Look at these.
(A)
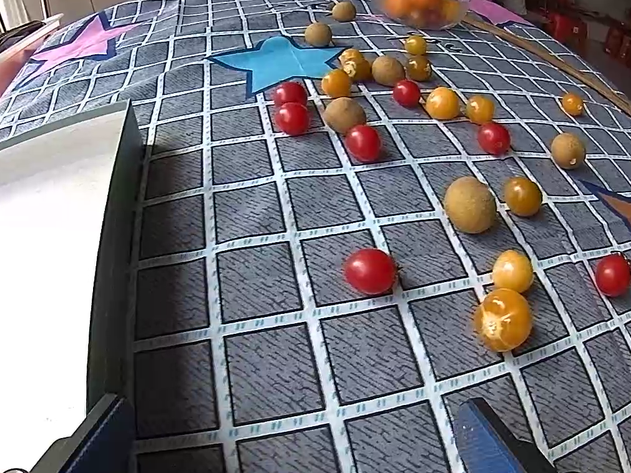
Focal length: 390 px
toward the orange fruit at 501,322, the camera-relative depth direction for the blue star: closer
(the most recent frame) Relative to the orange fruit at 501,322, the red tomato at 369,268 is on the left in the image.
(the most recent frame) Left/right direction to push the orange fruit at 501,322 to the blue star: left.
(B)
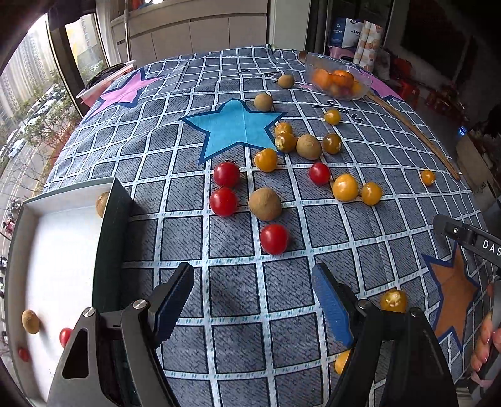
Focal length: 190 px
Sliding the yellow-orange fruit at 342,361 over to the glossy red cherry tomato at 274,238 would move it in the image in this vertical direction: up.
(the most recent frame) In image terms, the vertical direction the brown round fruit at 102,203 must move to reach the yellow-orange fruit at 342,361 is down.
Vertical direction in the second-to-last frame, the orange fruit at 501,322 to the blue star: up.
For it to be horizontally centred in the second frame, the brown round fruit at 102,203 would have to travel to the right.
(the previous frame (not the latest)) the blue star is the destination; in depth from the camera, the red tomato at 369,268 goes farther
